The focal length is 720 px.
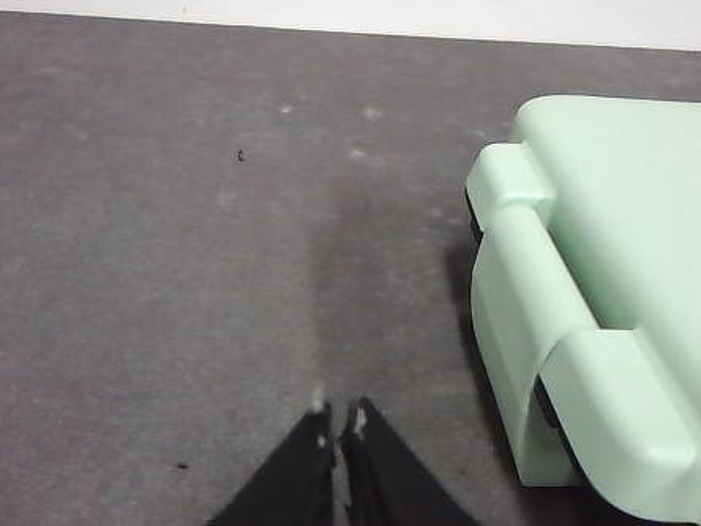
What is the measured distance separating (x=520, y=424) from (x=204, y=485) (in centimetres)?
11.0

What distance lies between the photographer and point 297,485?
91mm

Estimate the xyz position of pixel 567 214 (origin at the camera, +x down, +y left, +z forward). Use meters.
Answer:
(-0.018, -0.080, 0.265)

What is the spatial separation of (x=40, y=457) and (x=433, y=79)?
44.6cm

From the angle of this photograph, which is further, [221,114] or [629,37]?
[629,37]

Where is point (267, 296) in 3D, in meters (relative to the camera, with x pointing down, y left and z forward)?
(0.016, 0.039, 0.335)

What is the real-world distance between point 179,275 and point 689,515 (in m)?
0.240

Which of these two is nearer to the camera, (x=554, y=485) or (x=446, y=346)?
(x=554, y=485)

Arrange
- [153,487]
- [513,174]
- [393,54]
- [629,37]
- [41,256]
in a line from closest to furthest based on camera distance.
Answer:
[153,487] → [513,174] → [41,256] → [393,54] → [629,37]

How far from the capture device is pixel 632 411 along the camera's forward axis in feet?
0.601

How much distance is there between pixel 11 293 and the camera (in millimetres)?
321

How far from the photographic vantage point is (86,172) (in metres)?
0.415

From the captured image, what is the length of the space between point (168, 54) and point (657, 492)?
1.734 ft

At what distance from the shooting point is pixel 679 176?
0.276 meters

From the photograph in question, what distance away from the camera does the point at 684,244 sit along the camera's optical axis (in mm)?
235

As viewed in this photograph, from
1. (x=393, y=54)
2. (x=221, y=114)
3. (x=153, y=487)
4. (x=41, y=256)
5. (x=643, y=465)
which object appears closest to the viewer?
(x=643, y=465)

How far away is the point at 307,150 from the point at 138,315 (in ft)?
0.625

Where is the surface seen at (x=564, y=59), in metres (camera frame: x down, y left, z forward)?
(-0.190, -0.199, 0.670)

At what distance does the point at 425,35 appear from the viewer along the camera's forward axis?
686 millimetres

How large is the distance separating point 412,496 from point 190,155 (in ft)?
1.266

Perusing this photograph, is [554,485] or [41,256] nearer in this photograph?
[554,485]

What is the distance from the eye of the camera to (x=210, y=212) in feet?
1.286

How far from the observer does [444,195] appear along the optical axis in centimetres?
43.2
